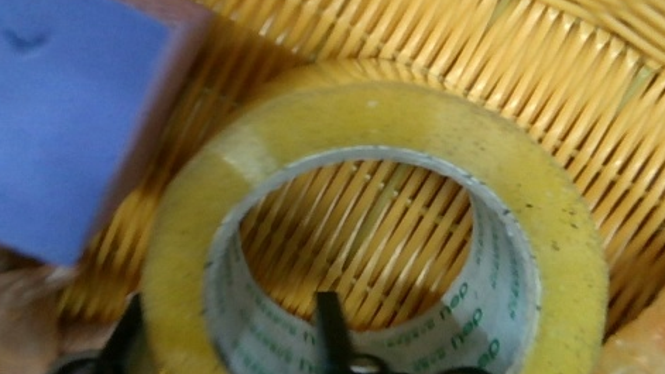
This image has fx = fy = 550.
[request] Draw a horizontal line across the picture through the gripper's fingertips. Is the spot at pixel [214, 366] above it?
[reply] no
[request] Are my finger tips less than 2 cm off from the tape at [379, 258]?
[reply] no
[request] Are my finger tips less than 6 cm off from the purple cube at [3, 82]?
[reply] no
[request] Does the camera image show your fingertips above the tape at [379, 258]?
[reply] no
